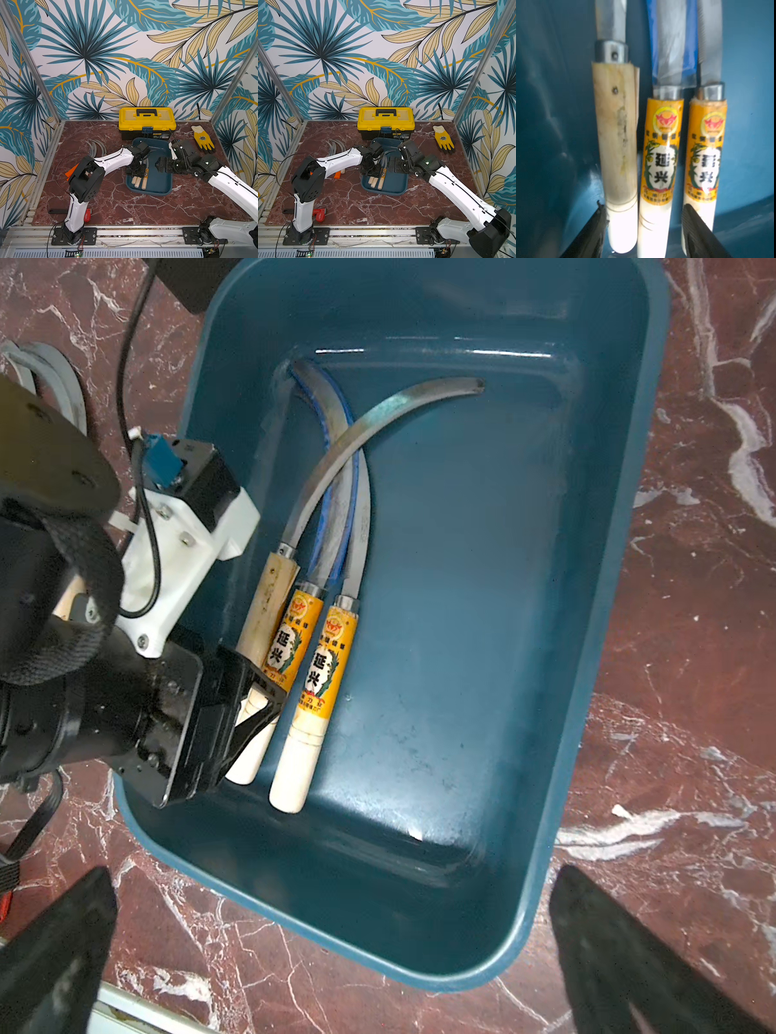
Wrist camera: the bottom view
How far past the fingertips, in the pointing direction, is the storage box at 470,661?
The forward distance from the fingertips along the gripper's axis to the storage box at 470,661 is 17.7 cm.
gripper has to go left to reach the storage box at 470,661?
No
